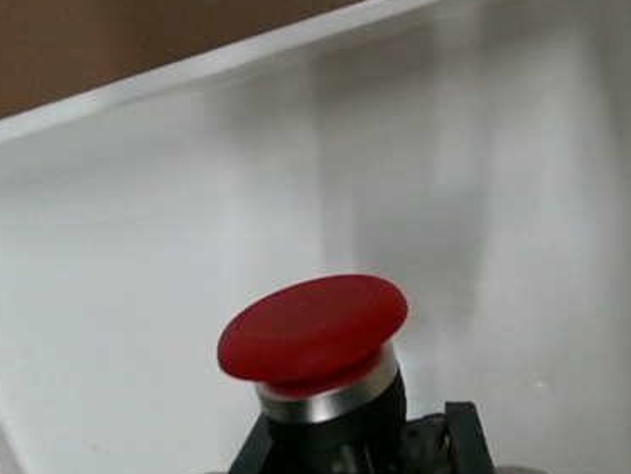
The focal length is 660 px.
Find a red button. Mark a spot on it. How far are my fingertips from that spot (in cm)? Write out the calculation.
Where the fingertips would meet: pixel (367, 437), depth ≈ 16.4 cm
Red button: pixel (314, 336), depth ≈ 12.9 cm
Ahead = object depth - fingertip depth = 12.9 - 16.4 = -3.5 cm
Right of the fingertips ≈ -0.8 cm
Down from the fingertips ≈ -3.3 cm
Straight-line distance = sqrt(ahead^2 + right^2 + down^2) = sqrt((-3.5)^2 + (-0.8)^2 + (-3.3)^2) = 4.9 cm
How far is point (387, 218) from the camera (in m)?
0.208
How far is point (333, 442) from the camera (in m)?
0.130
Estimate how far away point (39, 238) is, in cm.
20.8
